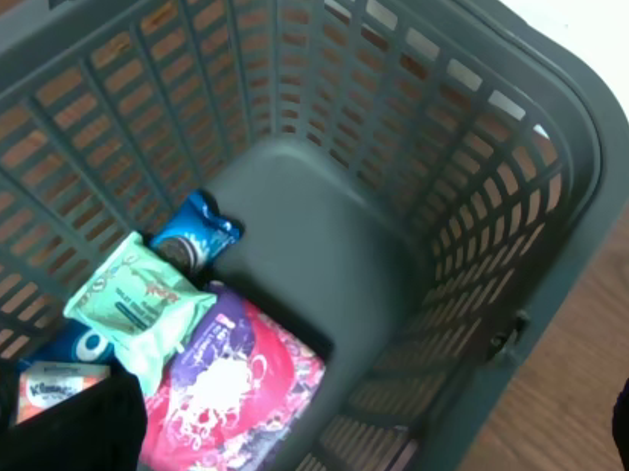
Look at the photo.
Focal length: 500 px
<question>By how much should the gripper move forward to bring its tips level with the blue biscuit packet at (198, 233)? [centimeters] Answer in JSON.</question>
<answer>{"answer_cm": 32.0}</answer>
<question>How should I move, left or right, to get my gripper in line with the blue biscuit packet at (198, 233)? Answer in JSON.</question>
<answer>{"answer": "left"}</answer>
